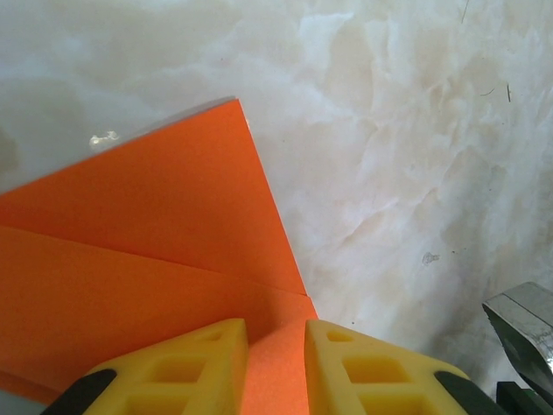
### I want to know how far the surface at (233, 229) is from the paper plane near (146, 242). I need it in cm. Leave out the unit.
2.1

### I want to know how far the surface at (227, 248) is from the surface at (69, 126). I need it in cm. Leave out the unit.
4.3

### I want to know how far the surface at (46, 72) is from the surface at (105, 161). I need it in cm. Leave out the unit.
1.8

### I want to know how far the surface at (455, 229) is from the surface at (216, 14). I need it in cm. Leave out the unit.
13.8

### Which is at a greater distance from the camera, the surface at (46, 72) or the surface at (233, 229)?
surface at (233, 229)

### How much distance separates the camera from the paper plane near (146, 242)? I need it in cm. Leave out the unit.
7.4

